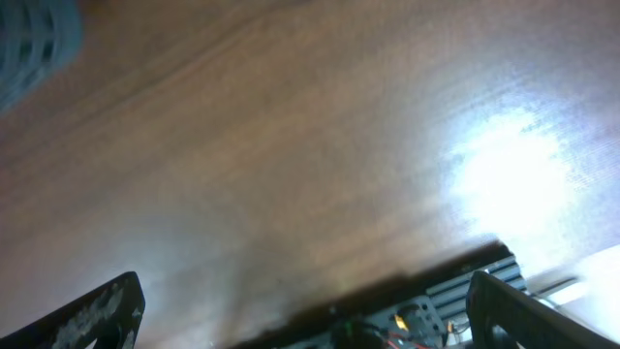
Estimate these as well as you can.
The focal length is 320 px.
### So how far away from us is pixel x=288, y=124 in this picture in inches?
approx. 12.1 inches

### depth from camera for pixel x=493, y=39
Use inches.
approx. 10.8 inches

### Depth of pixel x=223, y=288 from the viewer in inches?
approx. 15.3 inches

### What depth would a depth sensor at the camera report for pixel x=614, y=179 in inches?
approx. 12.5 inches

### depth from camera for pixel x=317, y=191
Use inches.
approx. 13.2 inches

